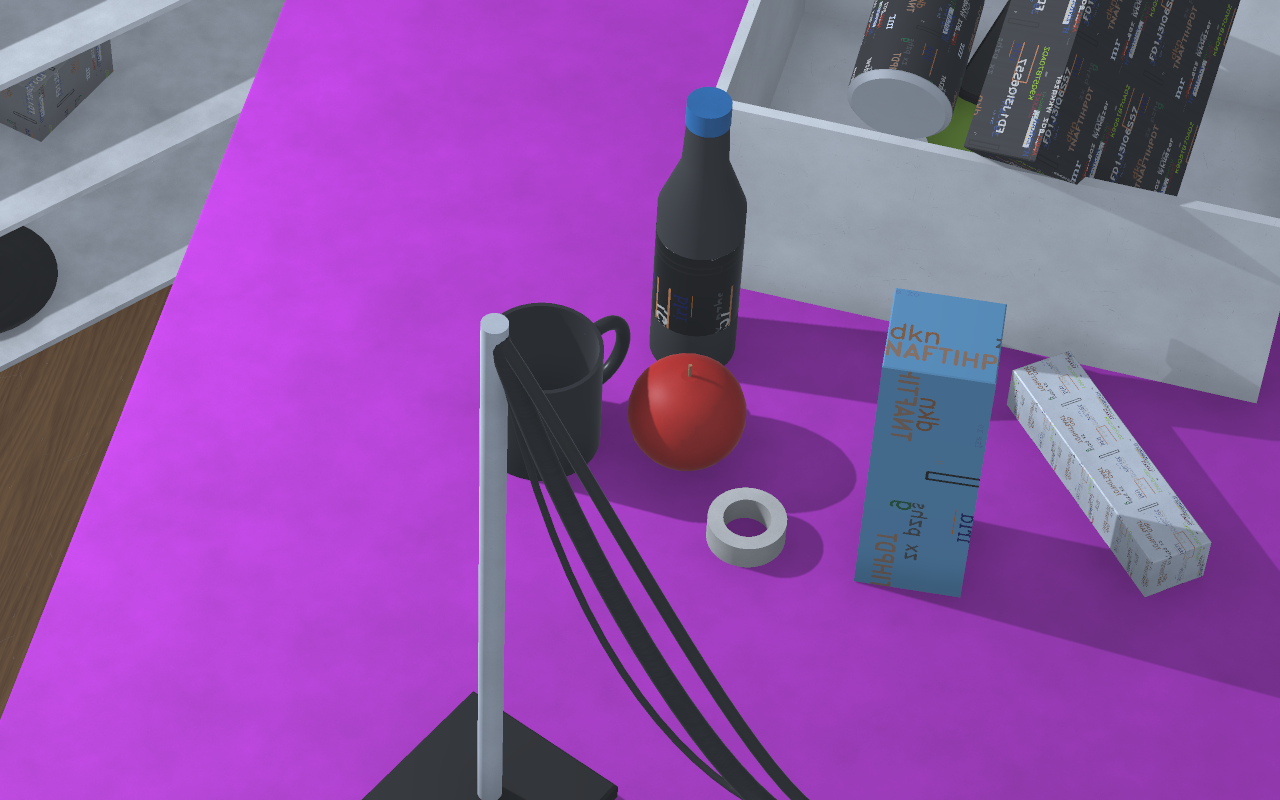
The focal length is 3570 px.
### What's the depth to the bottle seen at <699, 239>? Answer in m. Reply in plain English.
I'd say 2.36 m.

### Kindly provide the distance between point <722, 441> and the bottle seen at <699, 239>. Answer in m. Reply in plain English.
0.13 m or so.

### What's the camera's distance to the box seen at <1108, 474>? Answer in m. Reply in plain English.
Roughly 2.37 m from the viewpoint.

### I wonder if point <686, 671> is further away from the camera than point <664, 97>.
no

